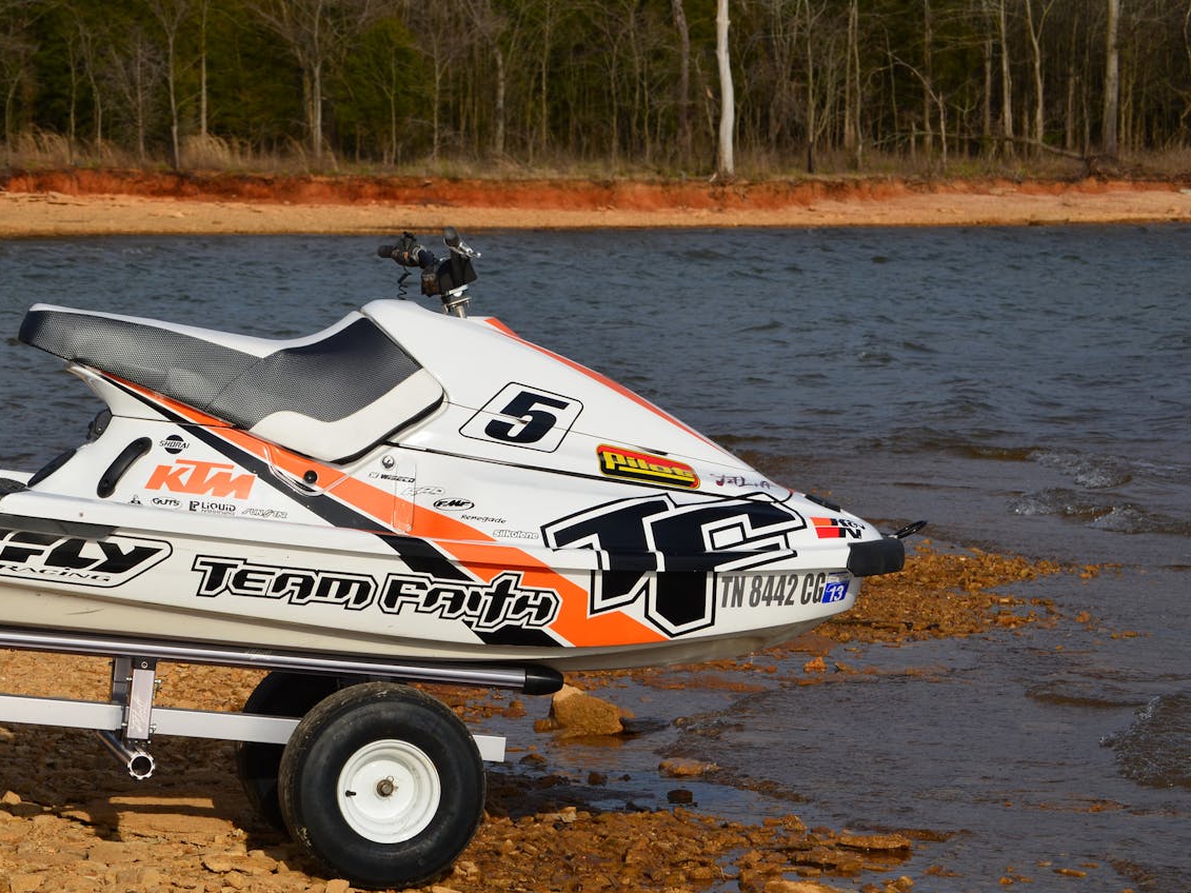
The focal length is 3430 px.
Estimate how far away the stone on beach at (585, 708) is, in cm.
1342.2
